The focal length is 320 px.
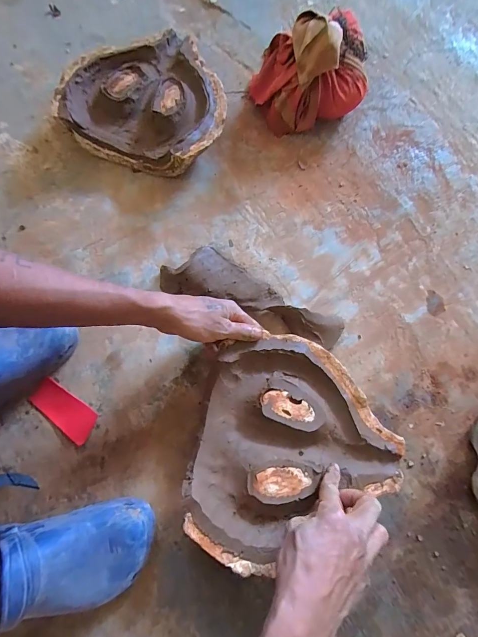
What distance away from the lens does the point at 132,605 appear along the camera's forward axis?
0.411 m

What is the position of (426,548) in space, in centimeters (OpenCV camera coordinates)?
(25.2, 31.0, 42.9)

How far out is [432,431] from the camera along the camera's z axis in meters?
0.466

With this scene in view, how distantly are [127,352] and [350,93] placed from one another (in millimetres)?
549

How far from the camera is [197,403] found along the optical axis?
48.0 cm

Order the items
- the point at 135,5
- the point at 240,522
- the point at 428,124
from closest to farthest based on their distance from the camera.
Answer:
1. the point at 240,522
2. the point at 428,124
3. the point at 135,5

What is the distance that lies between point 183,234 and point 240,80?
335 millimetres

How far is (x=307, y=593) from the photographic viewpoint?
0.919 ft

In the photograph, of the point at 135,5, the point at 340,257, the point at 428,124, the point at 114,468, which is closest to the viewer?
the point at 114,468

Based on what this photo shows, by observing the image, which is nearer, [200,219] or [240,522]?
[240,522]

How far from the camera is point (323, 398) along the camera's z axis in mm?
441

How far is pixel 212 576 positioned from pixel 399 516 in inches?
10.51

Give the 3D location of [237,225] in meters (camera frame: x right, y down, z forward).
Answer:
(-0.003, -0.157, 0.546)

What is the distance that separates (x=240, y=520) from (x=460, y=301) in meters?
0.461

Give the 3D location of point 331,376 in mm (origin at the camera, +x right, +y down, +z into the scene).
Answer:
(126, 79, 439)

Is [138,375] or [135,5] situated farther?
[135,5]

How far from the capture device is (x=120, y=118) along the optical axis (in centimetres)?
55.4

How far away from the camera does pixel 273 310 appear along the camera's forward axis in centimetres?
48.6

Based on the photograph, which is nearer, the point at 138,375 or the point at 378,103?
the point at 138,375

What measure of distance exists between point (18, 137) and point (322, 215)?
56.4cm

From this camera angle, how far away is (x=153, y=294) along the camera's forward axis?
0.380 m

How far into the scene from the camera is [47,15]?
650mm

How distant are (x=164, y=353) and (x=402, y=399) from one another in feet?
1.195
